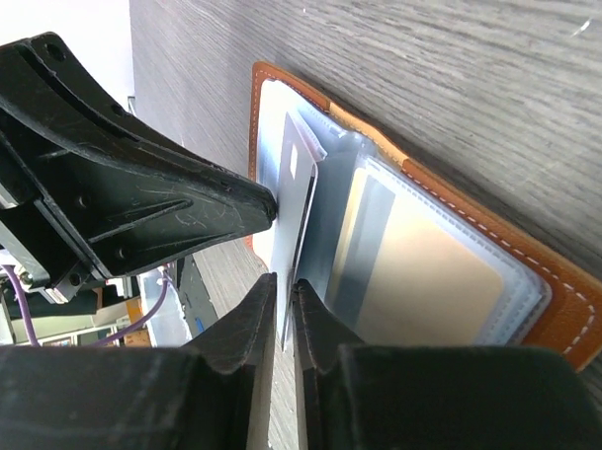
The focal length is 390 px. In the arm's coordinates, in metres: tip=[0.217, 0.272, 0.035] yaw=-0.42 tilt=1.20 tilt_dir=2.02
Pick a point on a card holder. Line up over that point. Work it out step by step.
Card holder: at (563, 323)
Spot straight below the gripper: (332, 274)
Gap right in the picture ~ 0.092 m
Gap up in the picture ~ 0.020 m (measured in the arm's xy plane; from this camera angle, the point appears below the landing spot)
Picture right, in the arm's axes = (cos(yaw), sin(yaw)) = (cos(-0.42), sin(-0.42)) = (0.913, -0.408)
Picture up, in the arm's axes = (-sin(yaw), cos(yaw)) = (0.408, 0.913)
Move = gap right * picture right + gap up * picture up = 0.092 * (0.913, -0.408) + 0.020 * (0.408, 0.913) = (0.092, -0.019) m
Target = tip + move = (0.217, 0.272) + (0.092, -0.019) = (0.309, 0.253) m
Length of the move = sqrt(0.092**2 + (-0.019)**2) = 0.094 m
Lined up before moving (within 0.02 m)? 0.094 >= 0.02, so no
